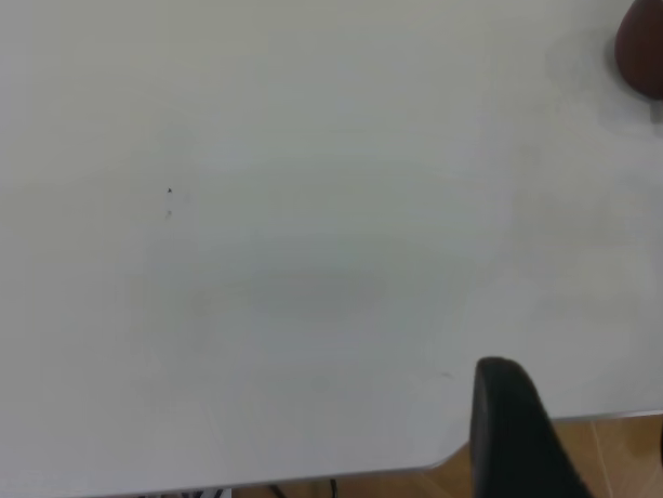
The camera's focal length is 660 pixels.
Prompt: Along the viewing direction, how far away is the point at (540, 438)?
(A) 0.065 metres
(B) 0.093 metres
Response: (B)

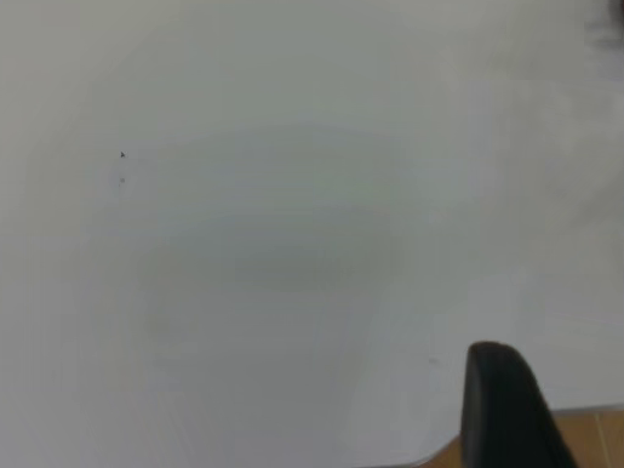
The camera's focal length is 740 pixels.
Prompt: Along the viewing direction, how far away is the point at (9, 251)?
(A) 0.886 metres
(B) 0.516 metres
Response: (B)

